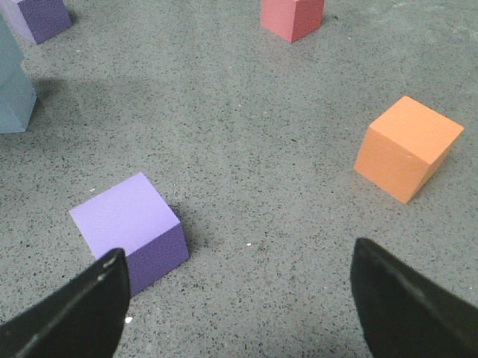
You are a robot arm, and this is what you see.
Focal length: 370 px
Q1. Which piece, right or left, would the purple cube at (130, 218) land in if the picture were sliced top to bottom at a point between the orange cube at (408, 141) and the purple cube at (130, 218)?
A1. left

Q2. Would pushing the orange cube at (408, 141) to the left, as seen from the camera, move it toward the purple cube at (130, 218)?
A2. yes

